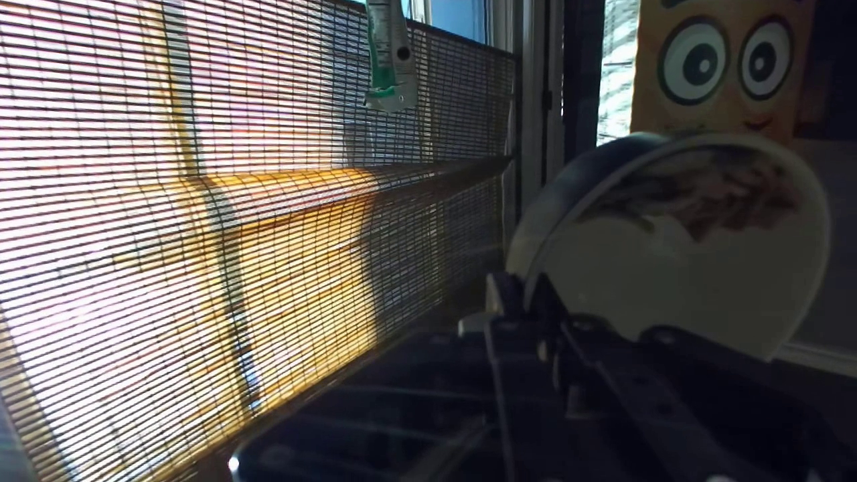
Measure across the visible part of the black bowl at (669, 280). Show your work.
Physical span ≈ 11.5 cm
Opposite edges: (525, 211), (828, 258)
Span in pixels = √((828 − 525)² + (258 − 211)²) = 307 px
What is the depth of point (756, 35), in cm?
41.3
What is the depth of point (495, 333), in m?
0.123
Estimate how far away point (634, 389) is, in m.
0.093
